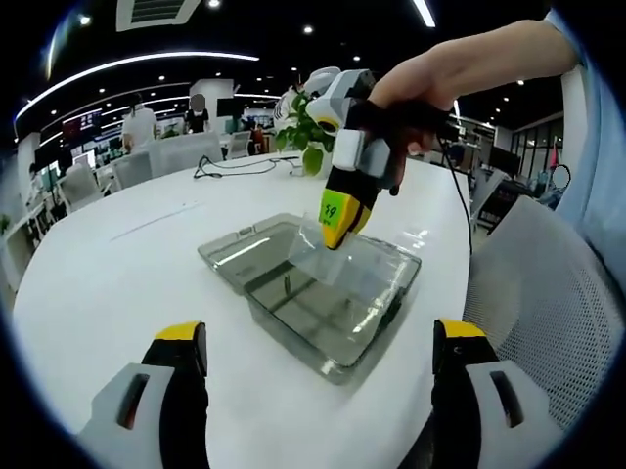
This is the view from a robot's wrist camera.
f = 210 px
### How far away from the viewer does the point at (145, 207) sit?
It's roughly 17.2 inches from the lens.

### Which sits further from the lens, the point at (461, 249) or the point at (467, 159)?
The farther one is the point at (467, 159).

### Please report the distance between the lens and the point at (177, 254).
That's 10.7 inches.

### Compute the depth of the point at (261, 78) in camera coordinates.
161.5 inches or so.

